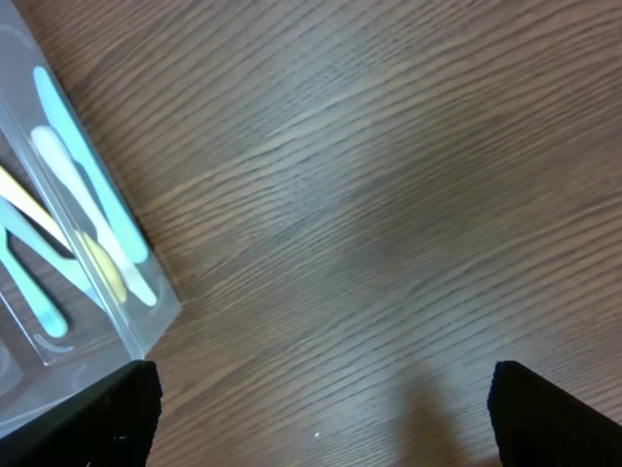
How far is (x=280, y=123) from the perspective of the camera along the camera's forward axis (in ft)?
1.10

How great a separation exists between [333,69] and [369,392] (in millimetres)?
279

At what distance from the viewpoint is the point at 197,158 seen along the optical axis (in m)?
0.35

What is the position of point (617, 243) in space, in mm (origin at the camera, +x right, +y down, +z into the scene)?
(243, 8, 326)

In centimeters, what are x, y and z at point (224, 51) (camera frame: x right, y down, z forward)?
(-6.7, -14.3, 32.9)

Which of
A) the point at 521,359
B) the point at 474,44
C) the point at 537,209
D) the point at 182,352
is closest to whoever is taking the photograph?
the point at 474,44

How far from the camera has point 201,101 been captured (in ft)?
1.11

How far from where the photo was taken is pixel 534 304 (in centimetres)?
34.5

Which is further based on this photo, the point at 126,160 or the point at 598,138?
the point at 126,160

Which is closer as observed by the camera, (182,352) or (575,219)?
(575,219)

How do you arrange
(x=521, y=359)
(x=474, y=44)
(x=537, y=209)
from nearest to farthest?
(x=474, y=44)
(x=537, y=209)
(x=521, y=359)

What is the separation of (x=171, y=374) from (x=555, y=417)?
389 mm

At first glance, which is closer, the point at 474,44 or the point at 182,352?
the point at 474,44

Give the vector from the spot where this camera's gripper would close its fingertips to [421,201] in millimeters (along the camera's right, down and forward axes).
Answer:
(88, -60, 242)

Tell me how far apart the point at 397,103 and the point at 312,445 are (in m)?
0.32

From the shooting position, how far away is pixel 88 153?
0.35m

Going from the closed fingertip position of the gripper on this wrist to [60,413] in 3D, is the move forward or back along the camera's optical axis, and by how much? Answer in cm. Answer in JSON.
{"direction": "back", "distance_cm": 2.6}

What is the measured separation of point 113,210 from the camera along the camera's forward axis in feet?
1.18

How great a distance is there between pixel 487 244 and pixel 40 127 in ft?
1.23

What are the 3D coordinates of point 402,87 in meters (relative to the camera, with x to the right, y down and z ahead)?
(0.070, -0.111, 0.319)

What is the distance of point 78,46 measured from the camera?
13.45 inches

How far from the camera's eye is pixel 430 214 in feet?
1.11

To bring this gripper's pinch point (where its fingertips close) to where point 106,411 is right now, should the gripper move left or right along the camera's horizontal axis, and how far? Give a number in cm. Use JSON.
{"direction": "left", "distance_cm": 3.7}

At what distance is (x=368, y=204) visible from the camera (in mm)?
342

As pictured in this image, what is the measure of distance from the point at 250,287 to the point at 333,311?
7.6cm

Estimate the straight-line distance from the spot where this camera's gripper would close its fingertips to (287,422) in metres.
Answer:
0.34

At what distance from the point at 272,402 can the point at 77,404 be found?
0.35m
